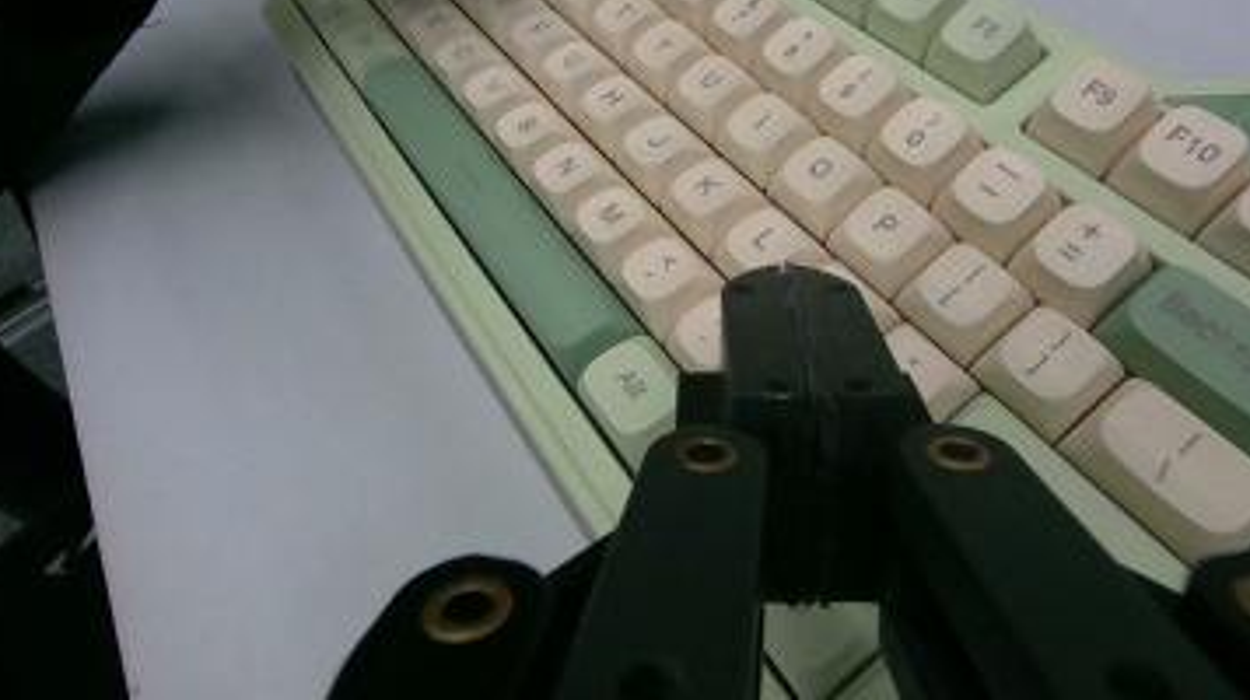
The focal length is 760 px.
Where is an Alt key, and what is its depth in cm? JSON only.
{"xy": [635, 386], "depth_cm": 13.9}
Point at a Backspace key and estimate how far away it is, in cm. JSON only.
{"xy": [1241, 351], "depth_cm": 11.6}
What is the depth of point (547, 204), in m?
0.171
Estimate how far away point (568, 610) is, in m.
0.059
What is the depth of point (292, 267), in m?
0.211
